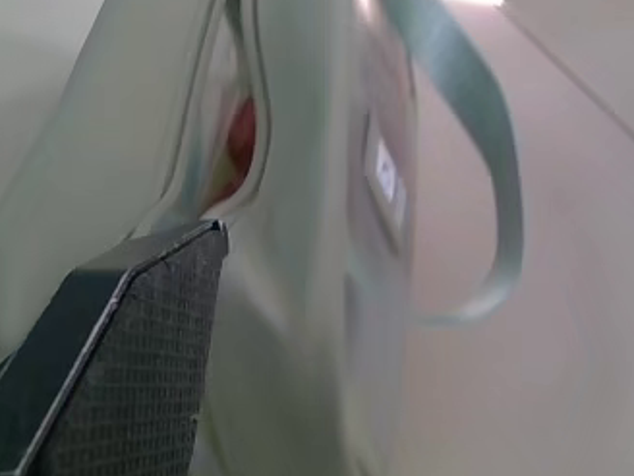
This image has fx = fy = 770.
<question>Is pixel (145, 353) more in the foreground than pixel (333, 213)?</question>
<answer>yep</answer>
<question>Find the distance between pixel (4, 364) and the camera. No need to be exact.</question>
<answer>approximately 0.07m</answer>
<question>Could you tell me how far apart pixel (304, 88) and pixel (4, 364) really are? No need to be exact.</question>
<answer>approximately 0.14m</answer>
<question>What's the distance from my viewpoint to pixel (126, 289)? No need to be exact.</question>
<answer>approximately 0.08m</answer>
<question>Could you tell me how far apart pixel (126, 289) and pixel (379, 192) really are? No need to be exact.</question>
<answer>approximately 0.16m</answer>
<question>Quick one: pixel (379, 192) nearer the lens than pixel (149, 449)?</question>
<answer>nope</answer>
<question>Estimate the distance that separates pixel (333, 213) and pixel (145, 353). No need to be exact.</question>
<answer>approximately 0.11m</answer>
